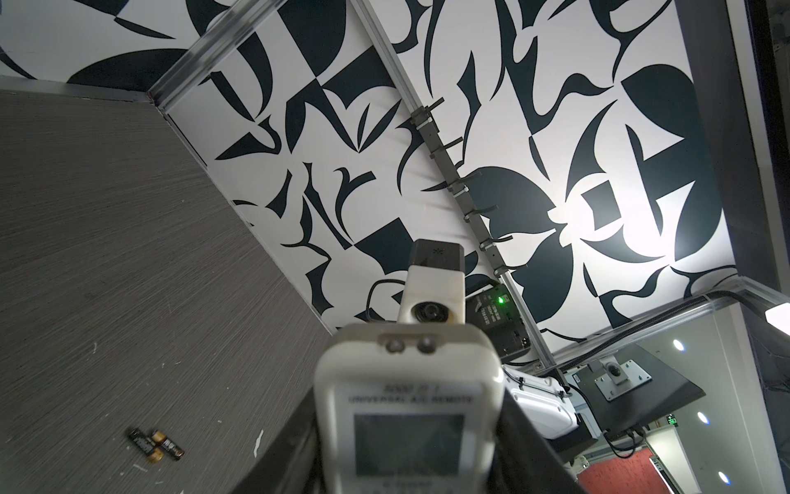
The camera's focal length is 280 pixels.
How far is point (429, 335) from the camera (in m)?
0.069
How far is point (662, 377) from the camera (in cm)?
64.6
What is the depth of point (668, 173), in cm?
59.3
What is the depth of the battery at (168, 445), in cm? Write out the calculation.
Actual size ≈ 4.3 cm
Edges: (152, 432), (181, 457)
Size in the image = √((181 − 152)² + (457 − 432)²) = 38 px
Distance from the camera = focal length × actual size ÷ size in the image = 280 × 4.3 ÷ 38 = 31.7 cm
